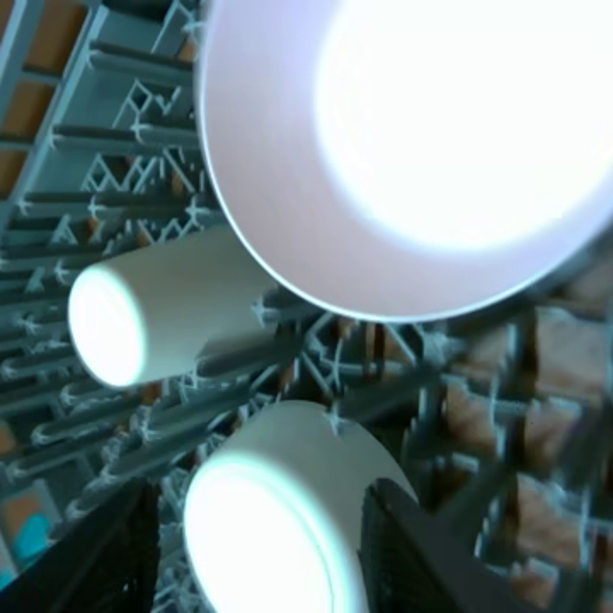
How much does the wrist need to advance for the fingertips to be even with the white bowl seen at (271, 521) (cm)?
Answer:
9.7
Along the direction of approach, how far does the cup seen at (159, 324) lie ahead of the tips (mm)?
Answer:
140
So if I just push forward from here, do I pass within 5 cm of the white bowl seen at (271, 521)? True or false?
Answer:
False
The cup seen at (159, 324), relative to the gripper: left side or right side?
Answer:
left
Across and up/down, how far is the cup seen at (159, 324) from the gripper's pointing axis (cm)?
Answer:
left by 4.3, down by 3.5
